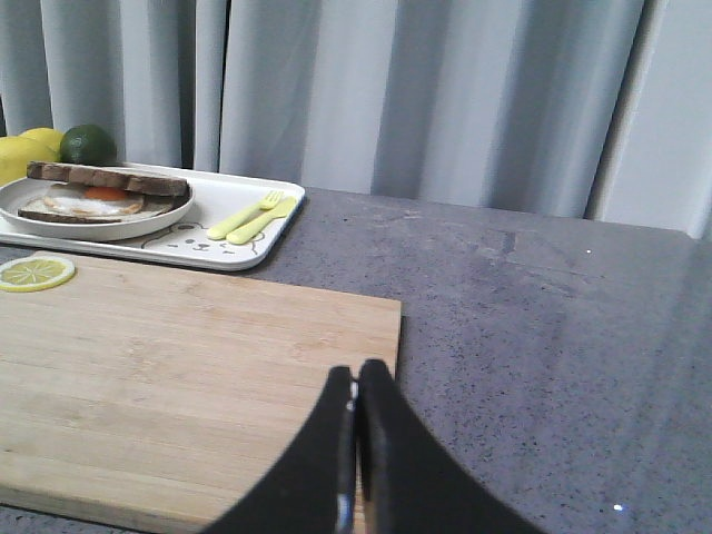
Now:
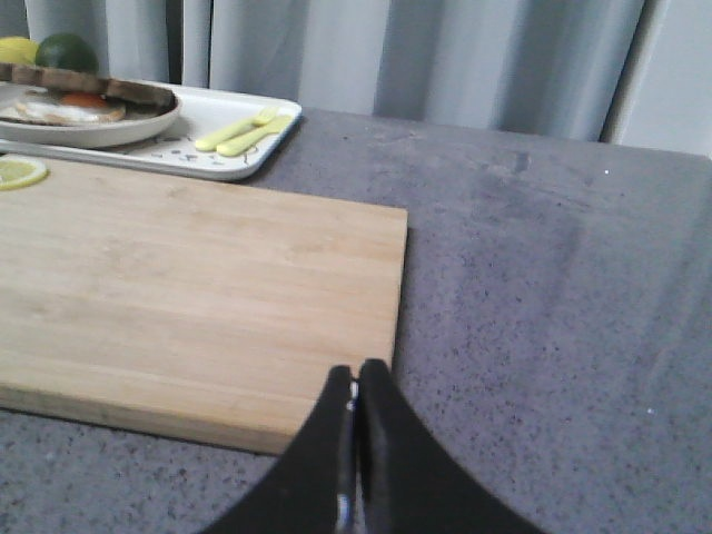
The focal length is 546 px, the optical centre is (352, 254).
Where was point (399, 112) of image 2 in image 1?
[396, 190]
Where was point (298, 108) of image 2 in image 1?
[302, 190]
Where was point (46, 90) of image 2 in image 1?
[71, 184]
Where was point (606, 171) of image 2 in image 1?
[588, 251]
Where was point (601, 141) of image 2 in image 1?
[585, 217]
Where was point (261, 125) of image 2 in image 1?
[268, 209]
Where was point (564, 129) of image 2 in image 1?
[550, 206]
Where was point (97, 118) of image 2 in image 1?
[118, 211]
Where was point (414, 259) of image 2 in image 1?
[407, 351]
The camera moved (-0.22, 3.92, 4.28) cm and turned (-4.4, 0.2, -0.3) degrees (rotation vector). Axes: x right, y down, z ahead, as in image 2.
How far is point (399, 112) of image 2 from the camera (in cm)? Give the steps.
In image 1: (396, 190)
Lens distortion: small
With the camera's turn undone = (396, 190) rotated by (4.4, -0.2, 0.3) degrees = (395, 147)
Disparity in y = 147 - 112 = 35 px
Pixels from centre = 147 - 254 = -107 px
Depth = (focal length * move down - pixels from centre * move ahead) / disparity = (546 * 3.92 - (-107) * 4.28) / 35 = (2140.32 - (-457.96)) / 35 = 2598.28 / 35 = 74.2 cm
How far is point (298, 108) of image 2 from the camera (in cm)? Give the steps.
In image 1: (302, 190)
Lens distortion: small
With the camera's turn undone = (302, 190) rotated by (4.4, -0.2, 0.3) degrees = (300, 147)
Disparity in y = 147 - 108 = 39 px
Pixels from centre = 147 - 254 = -107 px
Depth = (focal length * move down - pixels from centre * move ahead) / disparity = (546 * 3.92 - (-107) * 4.28) / 39 = (2140.32 - (-457.96)) / 39 = 2598.28 / 39 = 66.6 cm
